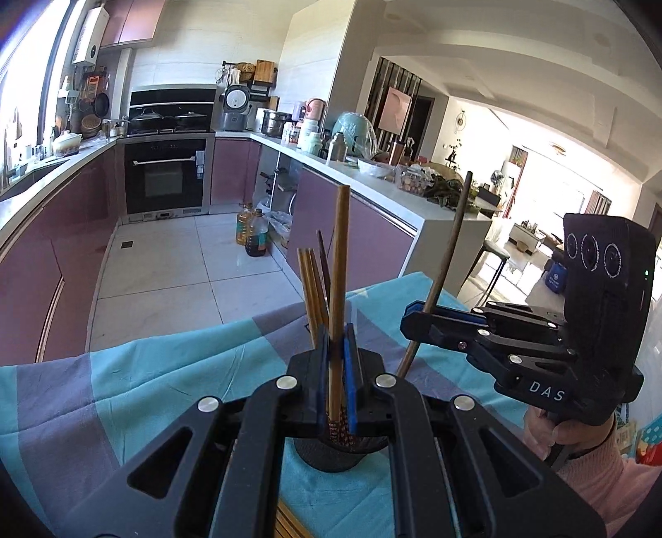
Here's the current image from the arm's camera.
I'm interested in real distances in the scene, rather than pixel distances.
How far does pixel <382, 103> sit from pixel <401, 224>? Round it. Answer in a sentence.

From pixel <401, 224> to pixel <382, 103> it is 3.3 metres.

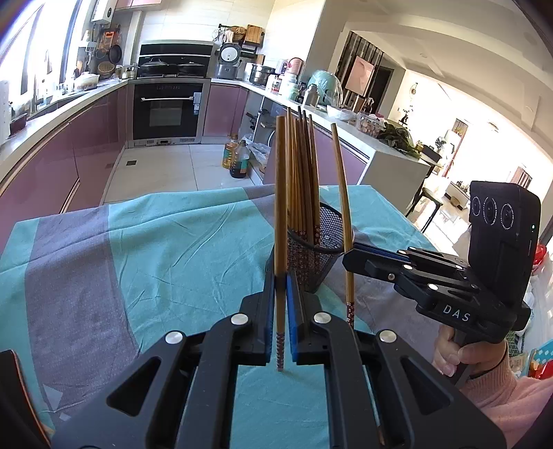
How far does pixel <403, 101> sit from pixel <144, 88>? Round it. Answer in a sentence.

From pixel <144, 88> to pixel <403, 101> it is 4.9 metres.

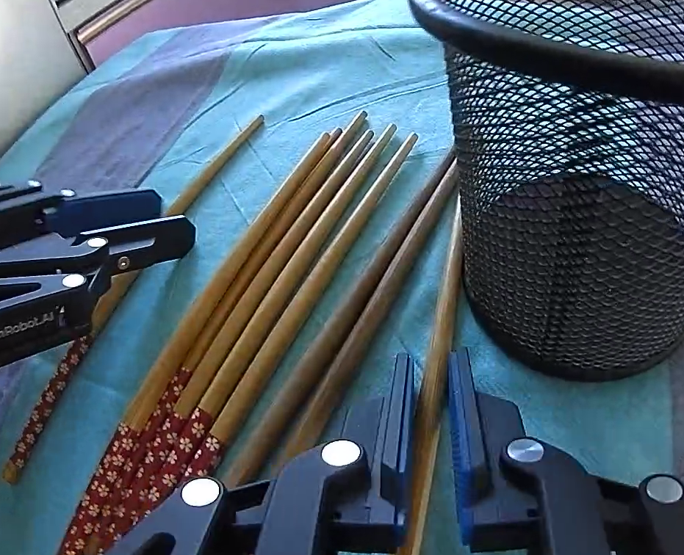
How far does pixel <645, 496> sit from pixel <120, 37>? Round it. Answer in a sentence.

From pixel <120, 37> to pixel <645, 496> it is 0.8 metres.

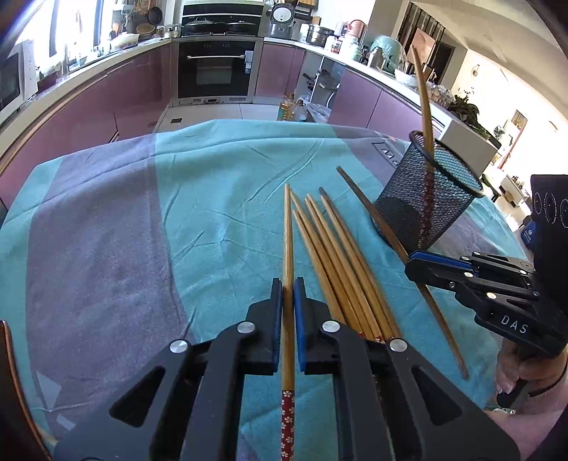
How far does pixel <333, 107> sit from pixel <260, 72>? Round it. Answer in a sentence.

From pixel <260, 72> to pixel <333, 107> it is 1.1 metres.

